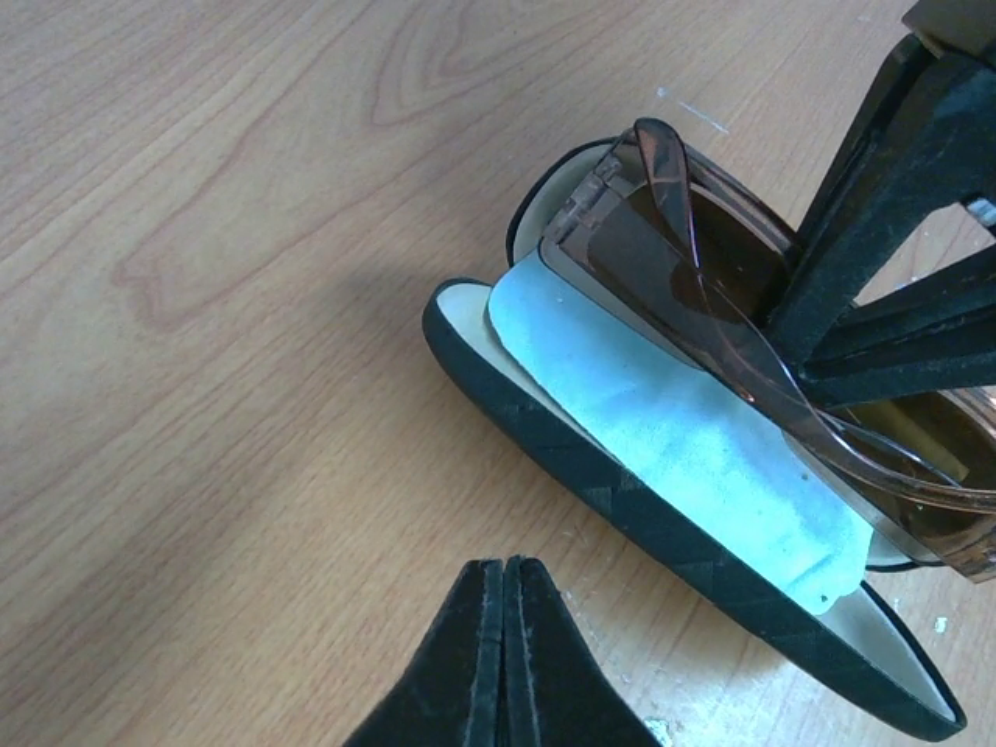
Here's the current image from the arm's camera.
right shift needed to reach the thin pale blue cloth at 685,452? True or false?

true

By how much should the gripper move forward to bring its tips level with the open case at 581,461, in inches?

around 1.4 in

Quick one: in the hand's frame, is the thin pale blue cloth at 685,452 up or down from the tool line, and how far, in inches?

0.9 in down

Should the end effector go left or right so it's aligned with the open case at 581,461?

right

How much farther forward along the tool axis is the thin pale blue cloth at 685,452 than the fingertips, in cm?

around 7.9 cm

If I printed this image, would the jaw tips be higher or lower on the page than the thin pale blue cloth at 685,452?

lower

